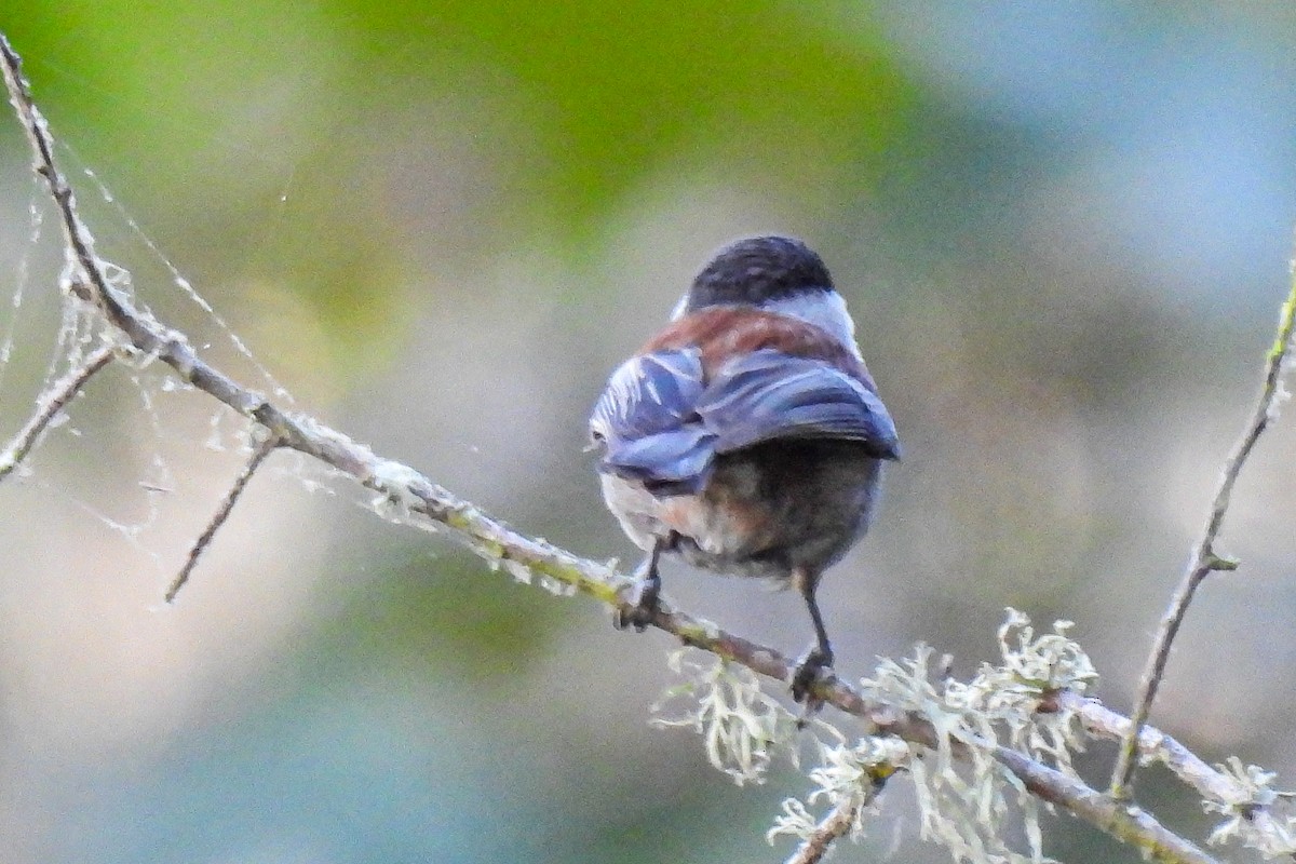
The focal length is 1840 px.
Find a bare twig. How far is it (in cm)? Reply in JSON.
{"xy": [220, 514], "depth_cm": 24.5}
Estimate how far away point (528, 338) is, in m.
0.373
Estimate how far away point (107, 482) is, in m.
0.354
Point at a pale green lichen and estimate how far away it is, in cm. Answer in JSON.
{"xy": [727, 716], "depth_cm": 27.7}
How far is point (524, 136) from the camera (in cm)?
36.8
